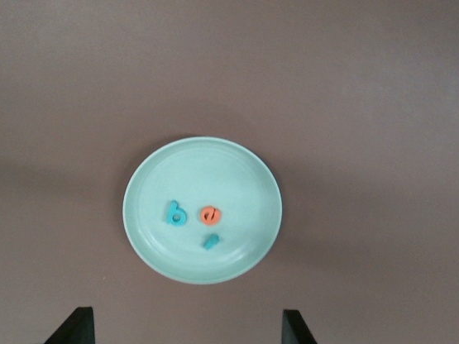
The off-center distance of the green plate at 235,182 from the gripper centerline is 4.2 centimeters right.
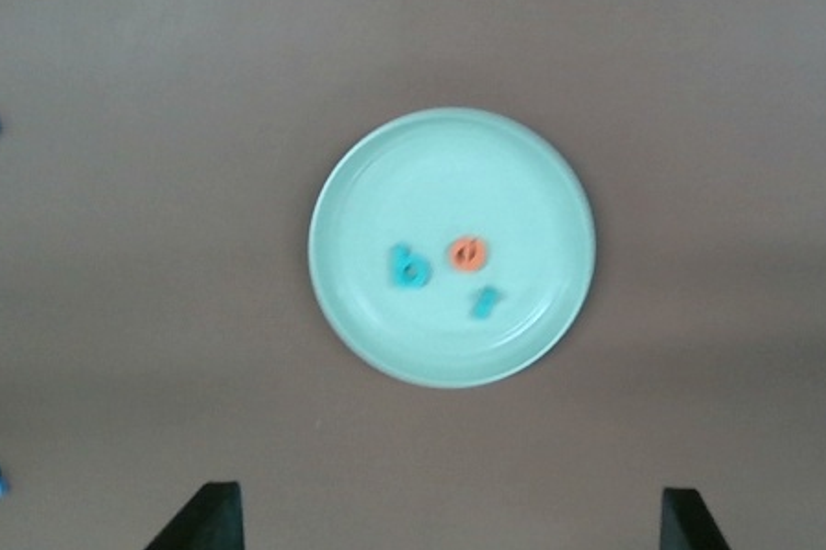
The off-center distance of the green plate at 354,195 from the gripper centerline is 9.2 centimeters left.
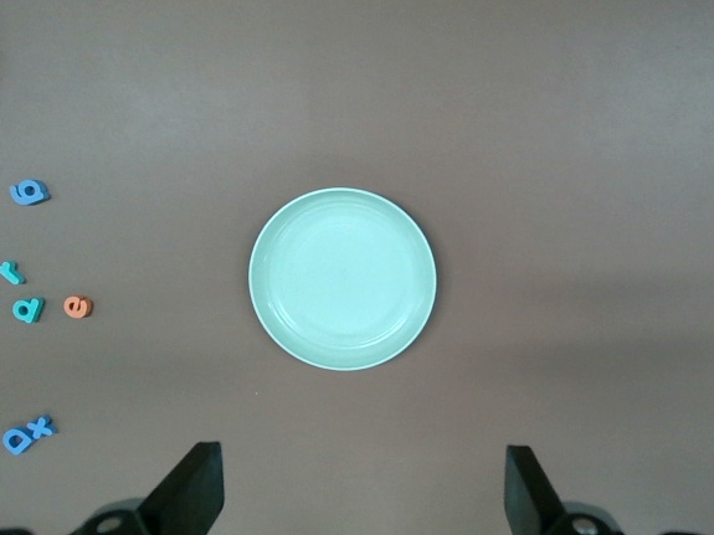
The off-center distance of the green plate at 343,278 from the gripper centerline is 4.8 centimeters left.
